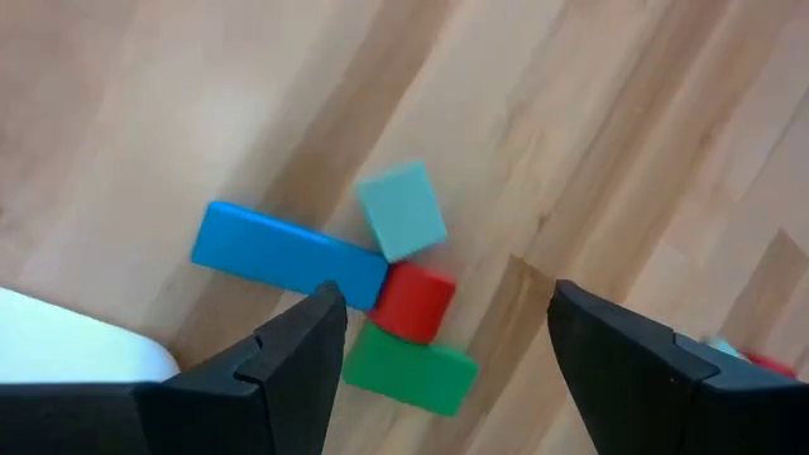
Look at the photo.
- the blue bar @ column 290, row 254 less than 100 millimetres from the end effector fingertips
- yes
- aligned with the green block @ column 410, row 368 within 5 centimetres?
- no
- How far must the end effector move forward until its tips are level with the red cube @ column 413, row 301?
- ~64 millimetres
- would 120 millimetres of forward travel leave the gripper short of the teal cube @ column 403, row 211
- no
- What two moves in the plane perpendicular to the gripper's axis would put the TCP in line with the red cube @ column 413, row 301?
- left 8 millimetres, down 36 millimetres
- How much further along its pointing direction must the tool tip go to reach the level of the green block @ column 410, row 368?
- ~60 millimetres
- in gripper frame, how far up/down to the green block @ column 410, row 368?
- down 69 millimetres
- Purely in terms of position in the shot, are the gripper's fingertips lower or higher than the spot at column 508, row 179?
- lower
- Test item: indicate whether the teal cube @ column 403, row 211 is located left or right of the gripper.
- left
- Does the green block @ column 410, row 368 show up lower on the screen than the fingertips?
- yes
